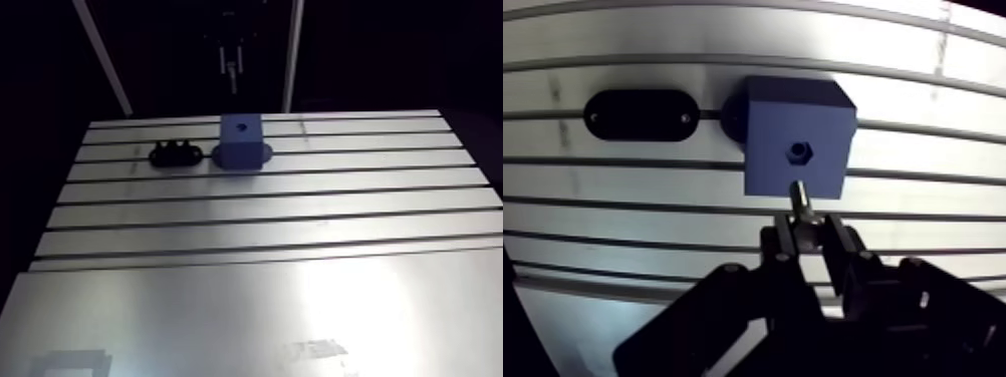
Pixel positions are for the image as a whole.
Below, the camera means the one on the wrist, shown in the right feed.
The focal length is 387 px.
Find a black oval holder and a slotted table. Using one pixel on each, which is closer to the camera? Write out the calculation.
Black oval holder: pixel (638, 113), depth ≈ 31.7 cm
Slotted table: pixel (978, 170), depth ≈ 35.0 cm
Comparison: 31.7 < 35.0
Closer: black oval holder
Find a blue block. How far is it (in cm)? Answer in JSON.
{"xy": [797, 135], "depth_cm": 26.4}
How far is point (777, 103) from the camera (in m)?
0.252
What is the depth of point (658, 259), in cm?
41.9
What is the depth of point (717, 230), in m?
0.397
